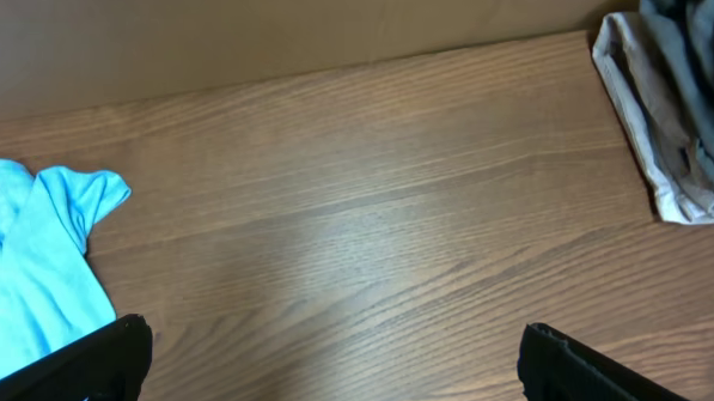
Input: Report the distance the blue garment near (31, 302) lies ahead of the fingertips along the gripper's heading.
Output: about 211 millimetres
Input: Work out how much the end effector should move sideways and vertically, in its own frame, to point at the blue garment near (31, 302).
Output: left: 287 millimetres / down: 173 millimetres
